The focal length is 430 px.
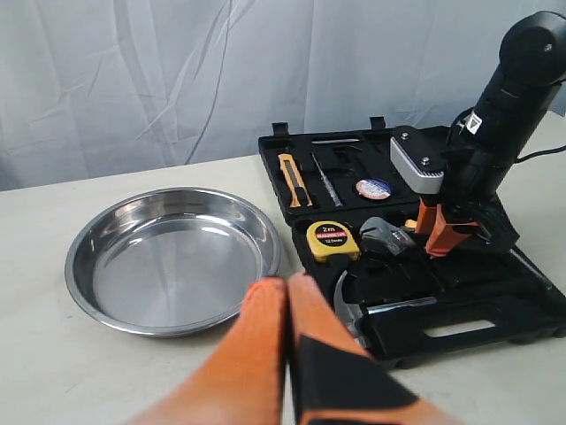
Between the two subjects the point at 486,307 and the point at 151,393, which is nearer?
the point at 151,393

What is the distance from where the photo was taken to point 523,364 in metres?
0.45

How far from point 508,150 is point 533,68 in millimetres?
79

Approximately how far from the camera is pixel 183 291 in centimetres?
49.6

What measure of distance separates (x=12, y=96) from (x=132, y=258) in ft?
1.06

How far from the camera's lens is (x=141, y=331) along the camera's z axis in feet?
1.34

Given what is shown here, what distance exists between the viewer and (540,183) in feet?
2.41

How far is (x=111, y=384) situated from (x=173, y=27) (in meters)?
0.50

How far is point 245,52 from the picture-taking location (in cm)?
72.7

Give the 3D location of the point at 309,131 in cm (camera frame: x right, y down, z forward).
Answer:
(5.4, -12.2, 85.9)

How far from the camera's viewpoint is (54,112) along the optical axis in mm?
674

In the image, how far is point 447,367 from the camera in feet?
1.45

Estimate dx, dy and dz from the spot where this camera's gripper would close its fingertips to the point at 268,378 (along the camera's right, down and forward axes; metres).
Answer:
(-0.004, -0.002, -0.050)

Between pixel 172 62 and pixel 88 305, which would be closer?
pixel 88 305

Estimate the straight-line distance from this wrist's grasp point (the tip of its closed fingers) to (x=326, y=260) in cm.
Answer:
40.2

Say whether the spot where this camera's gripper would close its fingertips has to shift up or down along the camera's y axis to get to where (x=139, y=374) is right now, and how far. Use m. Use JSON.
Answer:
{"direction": "down", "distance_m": 0.138}

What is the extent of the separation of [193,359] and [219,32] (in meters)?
0.49

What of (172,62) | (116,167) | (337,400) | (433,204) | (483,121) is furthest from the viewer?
(116,167)

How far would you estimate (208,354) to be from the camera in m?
0.43

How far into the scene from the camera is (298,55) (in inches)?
29.85

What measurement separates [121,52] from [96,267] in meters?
0.34

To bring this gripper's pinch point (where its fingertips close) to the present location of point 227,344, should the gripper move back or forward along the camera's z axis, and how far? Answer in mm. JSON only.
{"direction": "back", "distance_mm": 38}

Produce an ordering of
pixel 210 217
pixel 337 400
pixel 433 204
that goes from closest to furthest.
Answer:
pixel 337 400, pixel 433 204, pixel 210 217

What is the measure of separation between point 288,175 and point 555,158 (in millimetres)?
517

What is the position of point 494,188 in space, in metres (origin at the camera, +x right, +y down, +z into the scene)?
(0.209, -0.005, 0.430)

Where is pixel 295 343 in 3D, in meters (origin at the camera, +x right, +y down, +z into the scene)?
(0.003, 0.030, 0.087)

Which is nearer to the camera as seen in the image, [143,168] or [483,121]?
[483,121]
